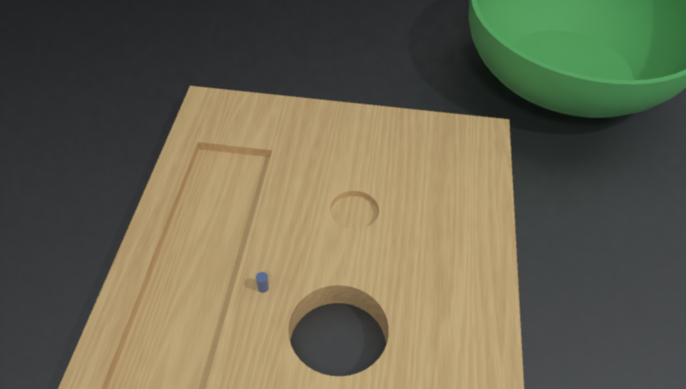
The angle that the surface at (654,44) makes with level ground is 45 deg.
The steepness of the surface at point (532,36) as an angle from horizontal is 2 deg.
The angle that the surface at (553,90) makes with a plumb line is 10 deg.
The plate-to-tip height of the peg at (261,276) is 0.8 cm.
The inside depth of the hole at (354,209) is 0.4 cm.
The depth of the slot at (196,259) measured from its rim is 0.5 cm.
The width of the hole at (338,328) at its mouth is 3.8 cm.
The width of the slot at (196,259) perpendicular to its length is 3.6 cm.
